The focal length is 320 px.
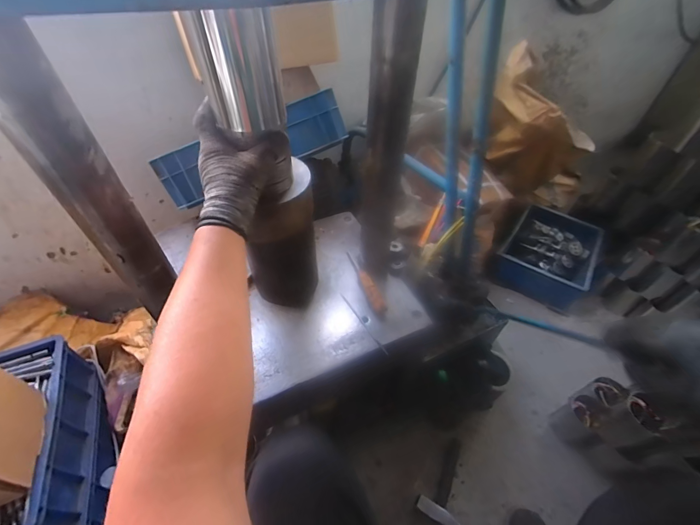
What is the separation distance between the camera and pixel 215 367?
249mm

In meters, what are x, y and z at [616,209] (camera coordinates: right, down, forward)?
(1.044, -0.208, 1.240)

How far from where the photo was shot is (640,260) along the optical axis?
3.386ft

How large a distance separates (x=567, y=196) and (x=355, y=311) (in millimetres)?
1278

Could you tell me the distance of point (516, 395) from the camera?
90.1 cm

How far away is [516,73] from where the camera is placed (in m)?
0.920

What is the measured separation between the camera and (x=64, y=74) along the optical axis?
694mm

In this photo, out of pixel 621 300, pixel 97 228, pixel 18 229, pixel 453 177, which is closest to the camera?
pixel 97 228

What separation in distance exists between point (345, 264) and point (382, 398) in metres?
0.400

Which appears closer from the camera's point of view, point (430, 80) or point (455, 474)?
point (455, 474)

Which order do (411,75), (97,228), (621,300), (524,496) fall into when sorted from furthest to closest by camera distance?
(621,300)
(524,496)
(411,75)
(97,228)

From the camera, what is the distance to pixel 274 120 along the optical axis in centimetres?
41.2

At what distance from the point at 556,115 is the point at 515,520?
1061 millimetres

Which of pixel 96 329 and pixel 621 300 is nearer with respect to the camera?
pixel 96 329

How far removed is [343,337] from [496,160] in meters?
0.985

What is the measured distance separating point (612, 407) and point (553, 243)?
0.651 meters

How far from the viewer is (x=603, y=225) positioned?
1300 millimetres

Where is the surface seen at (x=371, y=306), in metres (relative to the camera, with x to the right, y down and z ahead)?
(0.043, 0.090, 0.643)

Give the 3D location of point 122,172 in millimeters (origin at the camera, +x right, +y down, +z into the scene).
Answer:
(-633, -251, 887)

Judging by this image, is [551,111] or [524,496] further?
[551,111]

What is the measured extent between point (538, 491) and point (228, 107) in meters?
1.039

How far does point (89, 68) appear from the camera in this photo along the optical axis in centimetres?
71.8

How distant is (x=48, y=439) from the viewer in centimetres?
61.6
